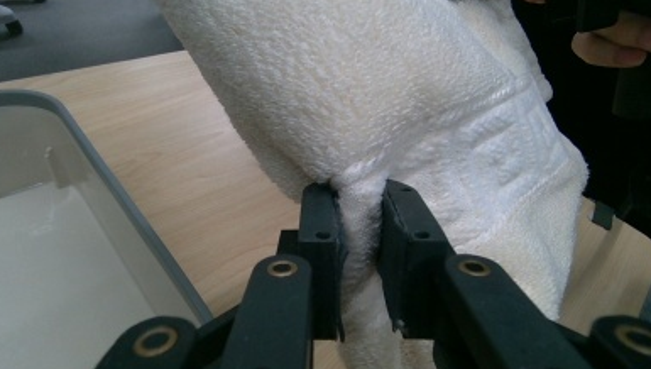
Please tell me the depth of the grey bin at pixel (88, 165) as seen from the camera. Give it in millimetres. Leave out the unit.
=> 243
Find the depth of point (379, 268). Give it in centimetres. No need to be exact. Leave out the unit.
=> 10
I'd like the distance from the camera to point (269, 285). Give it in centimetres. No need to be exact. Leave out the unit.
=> 6
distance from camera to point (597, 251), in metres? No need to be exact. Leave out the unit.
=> 0.39
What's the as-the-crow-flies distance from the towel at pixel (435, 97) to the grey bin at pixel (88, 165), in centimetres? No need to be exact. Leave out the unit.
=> 23
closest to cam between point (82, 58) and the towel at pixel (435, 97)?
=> towel at pixel (435, 97)
